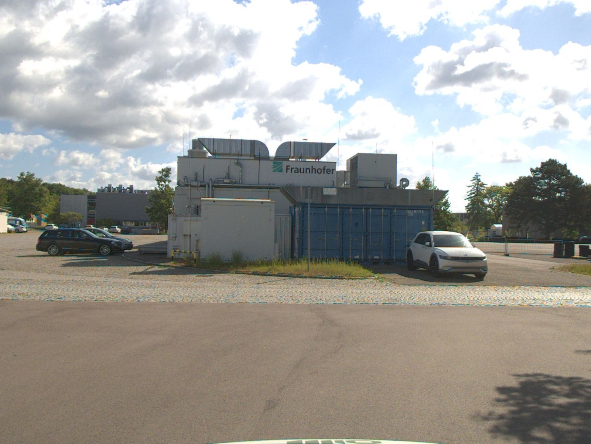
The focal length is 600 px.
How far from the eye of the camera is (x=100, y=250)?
33076 millimetres

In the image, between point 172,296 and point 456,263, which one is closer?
point 172,296

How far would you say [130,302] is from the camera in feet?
40.7

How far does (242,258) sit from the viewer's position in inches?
983

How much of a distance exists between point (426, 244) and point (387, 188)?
984cm

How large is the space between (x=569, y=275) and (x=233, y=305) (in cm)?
1655

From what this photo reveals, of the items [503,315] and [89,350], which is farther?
[503,315]

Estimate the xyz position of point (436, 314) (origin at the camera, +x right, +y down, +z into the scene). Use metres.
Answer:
(2.74, 1.71, 11.54)

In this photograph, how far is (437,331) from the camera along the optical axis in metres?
9.39

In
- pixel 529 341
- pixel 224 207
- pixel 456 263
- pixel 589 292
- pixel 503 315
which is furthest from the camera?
pixel 224 207

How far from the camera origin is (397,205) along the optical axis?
26.5m

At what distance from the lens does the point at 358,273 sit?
830 inches

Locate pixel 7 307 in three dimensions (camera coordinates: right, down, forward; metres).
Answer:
(-5.36, 1.52, 11.17)

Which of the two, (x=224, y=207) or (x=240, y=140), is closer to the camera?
(x=224, y=207)

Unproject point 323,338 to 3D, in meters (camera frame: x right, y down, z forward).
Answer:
(0.39, 1.56, 8.36)

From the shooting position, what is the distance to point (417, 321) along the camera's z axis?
10.5m

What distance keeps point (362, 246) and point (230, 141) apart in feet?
33.5

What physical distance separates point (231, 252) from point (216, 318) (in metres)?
15.0

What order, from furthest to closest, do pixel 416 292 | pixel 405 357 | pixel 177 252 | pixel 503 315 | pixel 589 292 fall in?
pixel 177 252, pixel 589 292, pixel 416 292, pixel 503 315, pixel 405 357

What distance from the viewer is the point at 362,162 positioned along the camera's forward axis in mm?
32466

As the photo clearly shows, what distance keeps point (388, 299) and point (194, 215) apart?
16798mm

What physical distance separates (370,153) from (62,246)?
1771 cm

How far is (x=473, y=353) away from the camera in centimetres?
759
